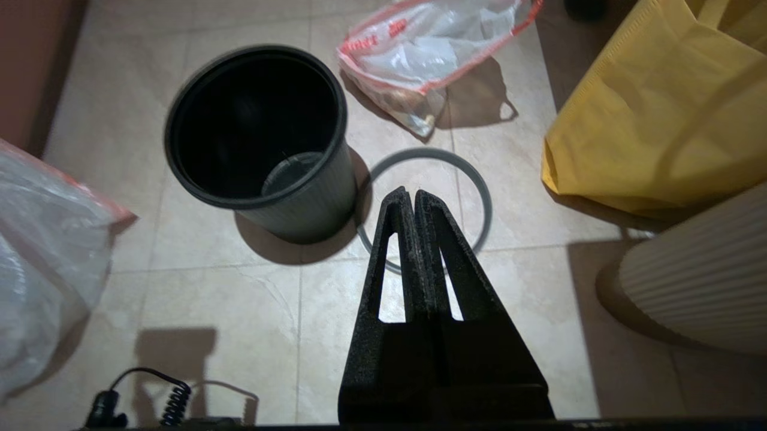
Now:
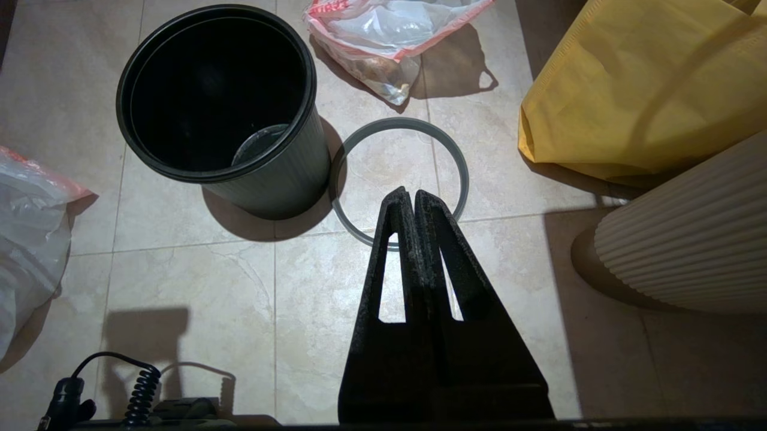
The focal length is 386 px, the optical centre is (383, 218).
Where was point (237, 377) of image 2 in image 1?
[260, 398]
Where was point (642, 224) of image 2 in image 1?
[668, 260]
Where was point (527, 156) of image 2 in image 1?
[550, 187]
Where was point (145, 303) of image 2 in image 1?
[176, 321]
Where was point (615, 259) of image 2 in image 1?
[640, 293]
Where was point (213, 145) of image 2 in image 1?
[246, 172]
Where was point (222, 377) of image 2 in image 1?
[245, 397]
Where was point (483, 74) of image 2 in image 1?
[503, 105]
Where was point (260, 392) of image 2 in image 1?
[282, 415]
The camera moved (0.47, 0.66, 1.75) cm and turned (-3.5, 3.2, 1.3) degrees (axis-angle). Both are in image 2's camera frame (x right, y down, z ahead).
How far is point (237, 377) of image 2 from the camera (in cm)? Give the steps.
In image 1: (260, 398)
Lens distortion: small
Corrected for the turn = (260, 398) rotated by (3.5, -3.2, -1.3) degrees = (243, 376)
Shift in x = 243 - 237 = 6 px, too small to triangulate
Estimated depth ~ 63.9 cm
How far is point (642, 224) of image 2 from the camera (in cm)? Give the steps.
In image 1: (668, 260)
Lens distortion: small
Corrected for the turn = (668, 260) rotated by (3.5, -3.2, -1.3) degrees = (635, 229)
Shift in x = 635 - 642 = -7 px, too small to triangulate
Estimated depth ~ 46.8 cm
